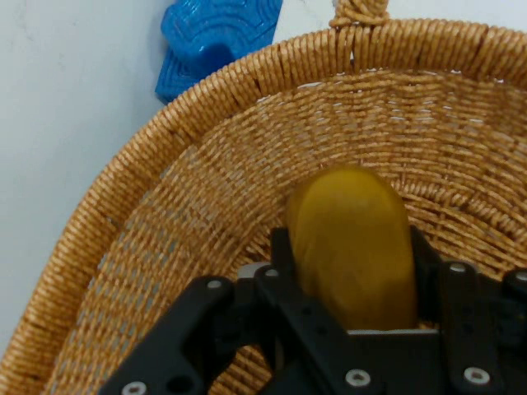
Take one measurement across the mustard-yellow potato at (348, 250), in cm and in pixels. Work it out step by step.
True size ≈ 3.8 cm
Endpoints: (294, 257), (410, 243)
Apparent size = √((410 - 294)² + (257 - 243)²) = 117 px
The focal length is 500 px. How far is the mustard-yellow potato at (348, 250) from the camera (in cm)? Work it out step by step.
Depth = focal length · true size / apparent size = 500 · 3.8 / 117 = 16.2 cm
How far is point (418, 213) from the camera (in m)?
0.232
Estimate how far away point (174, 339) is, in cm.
11.5
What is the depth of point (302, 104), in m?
0.227
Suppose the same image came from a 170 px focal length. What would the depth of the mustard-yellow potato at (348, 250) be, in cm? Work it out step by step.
Depth = focal length · true size / apparent size = 170 · 3.8 / 117 = 5.5 cm
